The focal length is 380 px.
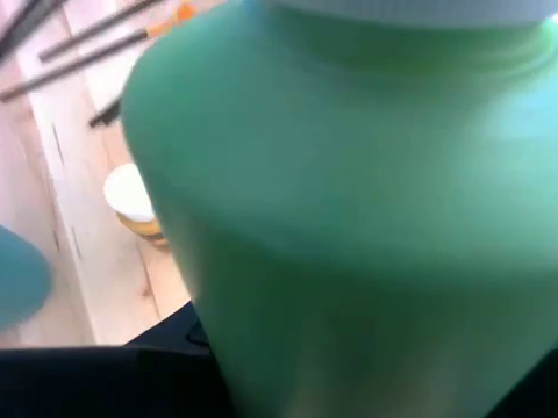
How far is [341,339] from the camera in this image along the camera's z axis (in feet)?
0.14

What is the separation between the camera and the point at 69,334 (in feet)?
0.88

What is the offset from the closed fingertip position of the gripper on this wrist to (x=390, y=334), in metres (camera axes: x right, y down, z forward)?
(-0.004, -0.003, -0.065)

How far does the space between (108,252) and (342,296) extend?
0.28 metres

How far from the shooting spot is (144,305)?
27.6cm

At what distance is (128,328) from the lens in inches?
10.69

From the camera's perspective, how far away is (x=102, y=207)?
296 mm

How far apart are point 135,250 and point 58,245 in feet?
0.18

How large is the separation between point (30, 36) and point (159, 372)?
1.289 feet

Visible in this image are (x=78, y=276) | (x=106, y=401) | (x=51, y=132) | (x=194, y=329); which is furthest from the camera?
(x=51, y=132)

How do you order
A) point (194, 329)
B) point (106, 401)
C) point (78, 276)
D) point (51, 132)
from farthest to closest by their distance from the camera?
point (51, 132)
point (78, 276)
point (194, 329)
point (106, 401)

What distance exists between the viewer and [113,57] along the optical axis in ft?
1.09

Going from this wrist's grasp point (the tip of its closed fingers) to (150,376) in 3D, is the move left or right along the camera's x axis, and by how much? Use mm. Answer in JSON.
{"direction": "left", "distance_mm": 29}

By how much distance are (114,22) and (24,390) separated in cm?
38.0

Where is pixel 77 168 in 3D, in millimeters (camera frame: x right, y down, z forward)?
(-157, -31, 304)

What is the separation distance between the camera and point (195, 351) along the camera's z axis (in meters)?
0.06

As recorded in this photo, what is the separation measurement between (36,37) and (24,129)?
0.290 ft

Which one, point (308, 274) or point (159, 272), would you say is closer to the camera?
point (308, 274)

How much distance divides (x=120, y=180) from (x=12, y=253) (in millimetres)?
88

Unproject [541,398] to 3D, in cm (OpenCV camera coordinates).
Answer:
(3.4, 2.5, 4.7)

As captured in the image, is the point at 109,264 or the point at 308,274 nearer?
the point at 308,274

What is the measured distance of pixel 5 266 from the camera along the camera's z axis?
0.710 feet

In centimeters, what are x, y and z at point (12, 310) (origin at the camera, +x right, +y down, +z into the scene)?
(-16.0, 6.1, 23.6)

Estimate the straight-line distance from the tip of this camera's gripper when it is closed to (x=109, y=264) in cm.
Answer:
22.6

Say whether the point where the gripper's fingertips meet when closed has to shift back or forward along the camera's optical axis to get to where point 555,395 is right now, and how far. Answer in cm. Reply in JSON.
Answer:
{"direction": "back", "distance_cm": 6.4}

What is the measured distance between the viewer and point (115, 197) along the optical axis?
0.645 ft

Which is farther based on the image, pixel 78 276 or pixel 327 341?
pixel 78 276
